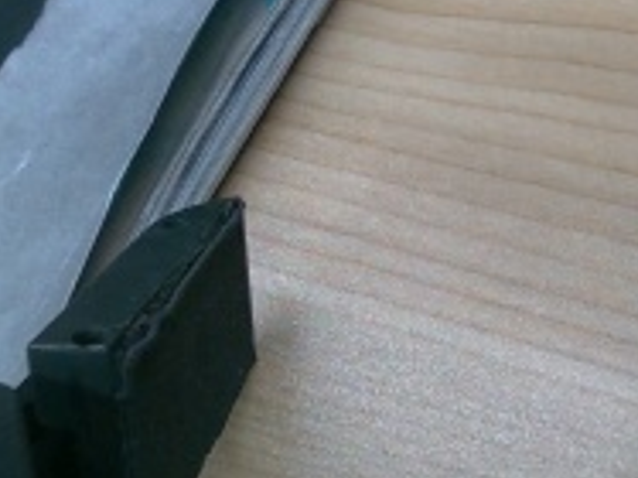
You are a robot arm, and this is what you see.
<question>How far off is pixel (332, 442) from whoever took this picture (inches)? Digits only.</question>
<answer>4.0</answer>
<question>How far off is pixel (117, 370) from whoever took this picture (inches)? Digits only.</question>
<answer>2.5</answer>
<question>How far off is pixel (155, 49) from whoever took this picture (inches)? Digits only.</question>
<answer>5.3</answer>
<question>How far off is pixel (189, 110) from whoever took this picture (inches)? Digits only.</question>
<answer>5.1</answer>
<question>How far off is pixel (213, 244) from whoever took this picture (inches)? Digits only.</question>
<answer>3.2</answer>
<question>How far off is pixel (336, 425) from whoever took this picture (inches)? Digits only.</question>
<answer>4.0</answer>
